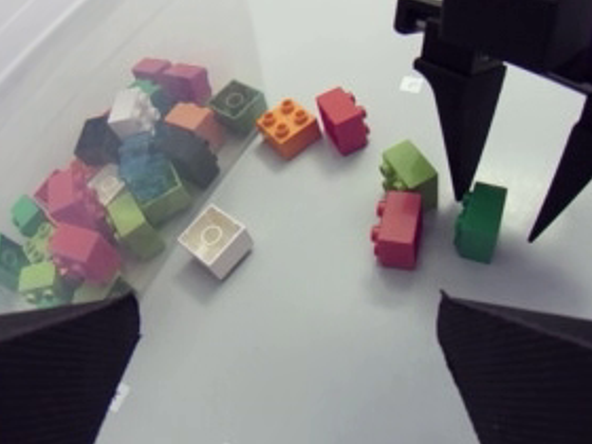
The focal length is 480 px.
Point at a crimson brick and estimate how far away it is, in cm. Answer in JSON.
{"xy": [341, 121], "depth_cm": 29.7}
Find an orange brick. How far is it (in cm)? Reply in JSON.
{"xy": [288, 127], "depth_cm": 31.7}
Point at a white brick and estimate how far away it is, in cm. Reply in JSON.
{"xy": [216, 242], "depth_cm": 27.9}
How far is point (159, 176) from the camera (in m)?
0.271
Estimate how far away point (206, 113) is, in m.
0.290
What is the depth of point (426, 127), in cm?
31.7
